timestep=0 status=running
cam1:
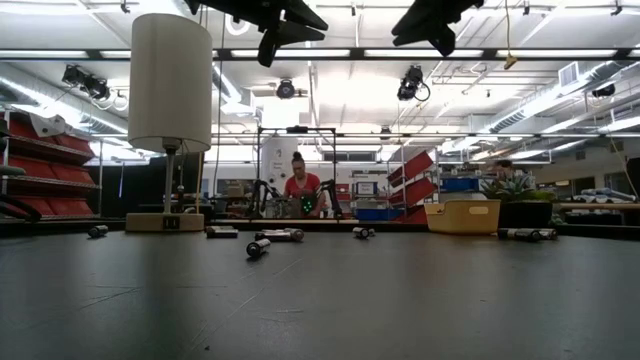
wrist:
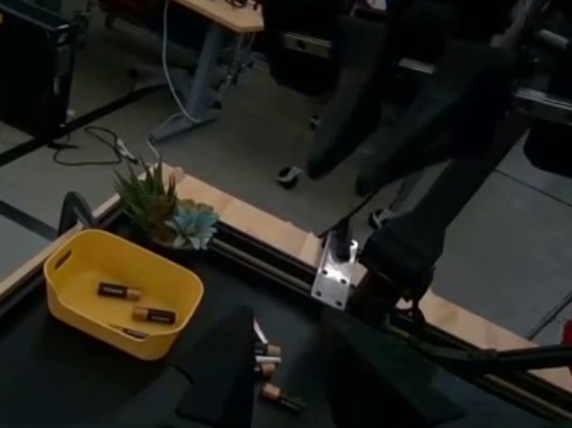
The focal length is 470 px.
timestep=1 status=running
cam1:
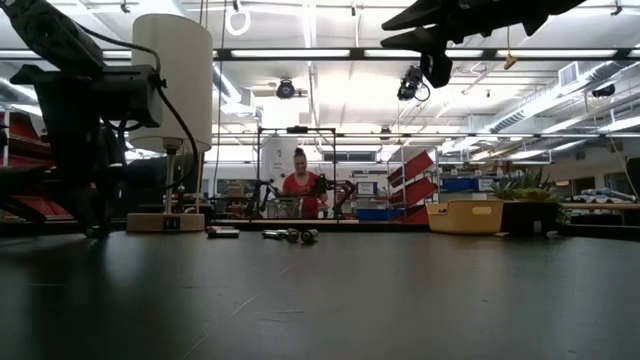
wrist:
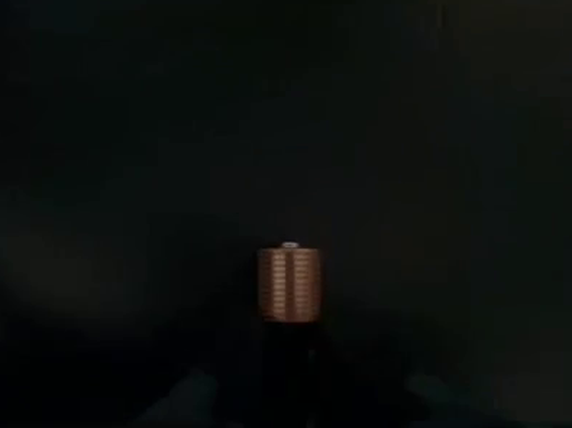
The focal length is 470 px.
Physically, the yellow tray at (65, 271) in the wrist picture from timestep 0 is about 16.0 centimeters in length.
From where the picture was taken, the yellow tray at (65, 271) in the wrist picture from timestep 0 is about 51.1 centimeters away.
